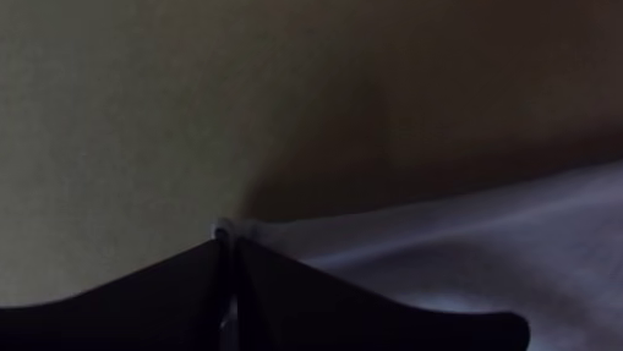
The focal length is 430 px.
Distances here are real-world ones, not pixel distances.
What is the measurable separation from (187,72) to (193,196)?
4.4 centimetres

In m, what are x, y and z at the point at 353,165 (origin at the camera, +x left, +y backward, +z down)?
(-0.014, -0.140, -0.003)

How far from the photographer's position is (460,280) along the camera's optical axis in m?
0.132

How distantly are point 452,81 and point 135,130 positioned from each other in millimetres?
115

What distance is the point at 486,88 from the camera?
0.149 metres

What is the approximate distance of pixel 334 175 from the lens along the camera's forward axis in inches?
5.45

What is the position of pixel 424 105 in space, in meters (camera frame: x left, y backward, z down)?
(-0.040, -0.145, -0.024)

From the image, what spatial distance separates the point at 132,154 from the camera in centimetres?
13.5

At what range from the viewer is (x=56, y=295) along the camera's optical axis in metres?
0.125

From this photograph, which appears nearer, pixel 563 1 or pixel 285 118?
pixel 285 118

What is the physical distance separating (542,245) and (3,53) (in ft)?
0.743

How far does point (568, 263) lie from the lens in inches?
5.39

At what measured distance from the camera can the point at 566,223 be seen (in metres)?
0.139

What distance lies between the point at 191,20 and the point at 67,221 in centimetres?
8.7

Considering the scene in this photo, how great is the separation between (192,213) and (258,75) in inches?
2.06

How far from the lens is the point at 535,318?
0.132 meters

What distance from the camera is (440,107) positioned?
0.477 feet

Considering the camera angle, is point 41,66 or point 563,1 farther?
point 563,1

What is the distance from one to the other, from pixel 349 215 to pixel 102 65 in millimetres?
103

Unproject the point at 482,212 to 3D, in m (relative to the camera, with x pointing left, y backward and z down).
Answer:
(-0.058, -0.134, 0.013)
